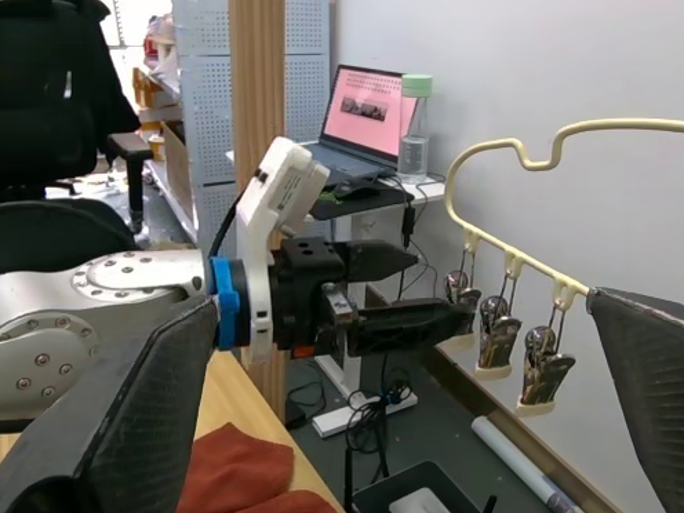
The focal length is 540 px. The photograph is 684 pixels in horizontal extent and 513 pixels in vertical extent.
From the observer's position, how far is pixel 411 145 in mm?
1255

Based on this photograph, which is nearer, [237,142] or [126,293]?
[126,293]

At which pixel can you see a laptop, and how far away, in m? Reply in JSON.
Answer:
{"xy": [373, 104], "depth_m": 1.402}

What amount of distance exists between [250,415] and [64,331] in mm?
334

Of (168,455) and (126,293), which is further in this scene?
(126,293)

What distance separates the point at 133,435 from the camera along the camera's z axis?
0.069 metres

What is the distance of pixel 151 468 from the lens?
74 mm

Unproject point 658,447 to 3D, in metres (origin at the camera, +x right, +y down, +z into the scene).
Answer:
(0.049, 0.030, 0.082)

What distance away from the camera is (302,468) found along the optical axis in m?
0.484

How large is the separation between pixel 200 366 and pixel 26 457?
38 millimetres

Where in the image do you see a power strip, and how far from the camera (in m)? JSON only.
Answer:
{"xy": [344, 417], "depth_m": 1.282}

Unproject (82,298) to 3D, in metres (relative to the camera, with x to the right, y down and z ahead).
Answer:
(-0.114, 0.018, 0.239)

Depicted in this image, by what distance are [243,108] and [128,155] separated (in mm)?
980

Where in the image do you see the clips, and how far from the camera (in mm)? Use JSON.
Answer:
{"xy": [497, 338], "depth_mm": 304}

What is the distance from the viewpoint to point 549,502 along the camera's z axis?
3.637ft

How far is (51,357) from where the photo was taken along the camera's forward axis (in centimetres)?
23.0

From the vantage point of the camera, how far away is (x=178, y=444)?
84 millimetres

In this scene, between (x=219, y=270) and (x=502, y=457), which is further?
(x=502, y=457)

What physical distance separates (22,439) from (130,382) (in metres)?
0.013

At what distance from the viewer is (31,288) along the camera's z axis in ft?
0.767
